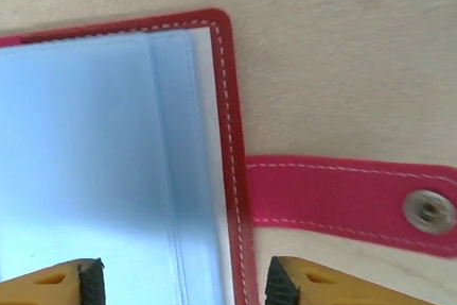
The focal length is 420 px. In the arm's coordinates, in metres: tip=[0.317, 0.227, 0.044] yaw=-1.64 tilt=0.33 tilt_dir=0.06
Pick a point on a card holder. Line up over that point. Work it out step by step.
Card holder: pixel (90, 161)
Going straight down, the gripper lands at: (191, 228)
Offset right in the image: about -0.029 m
Offset up in the image: about 0.021 m
Image right, in the arm's axes = (cos(yaw), sin(yaw)) = (cos(-1.64), sin(-1.64)) = (-0.069, -0.998)
Image up, in the arm's axes = (-sin(yaw), cos(yaw)) = (0.998, -0.069)
Move = offset right * image right + offset up * image up = -0.029 * (-0.069, -0.998) + 0.021 * (0.998, -0.069) = (0.023, 0.027) m
New position = tip + move = (0.317, 0.227) + (0.023, 0.027) = (0.340, 0.254) m
Distance to move = sqrt(0.023^2 + 0.027^2) = 0.035 m
Lined up to begin with (within 0.02 m)? 0.035 >= 0.02, so no
